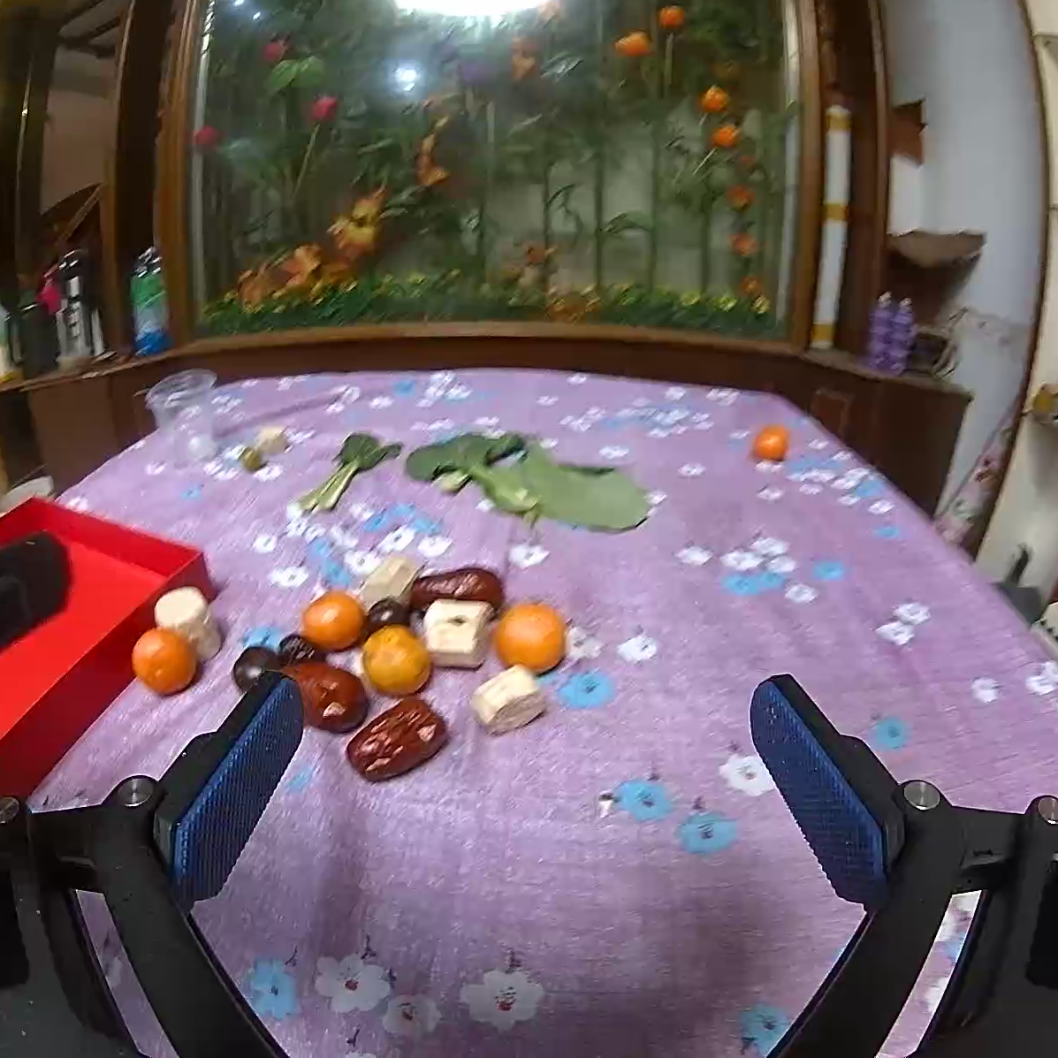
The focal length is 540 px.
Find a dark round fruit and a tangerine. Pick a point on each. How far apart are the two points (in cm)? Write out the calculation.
Dark round fruit: at (262, 657), depth ≈ 23.2 cm
Tangerine: at (527, 636), depth ≈ 25.2 cm
Offset in the image plane ≈ 12.7 cm
Depth offset = 25.2 − 23.2 = 2.0 cm
Straight-line distance = √(offset in the image plane² + depth offset²) = √(12.7² + 2.0²) = 12.9 cm
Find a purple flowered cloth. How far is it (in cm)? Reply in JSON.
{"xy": [605, 880], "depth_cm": 16.3}
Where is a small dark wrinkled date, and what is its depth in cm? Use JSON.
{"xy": [404, 736], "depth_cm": 20.1}
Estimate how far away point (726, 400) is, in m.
0.70
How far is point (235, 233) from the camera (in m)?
1.23
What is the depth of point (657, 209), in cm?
127.1
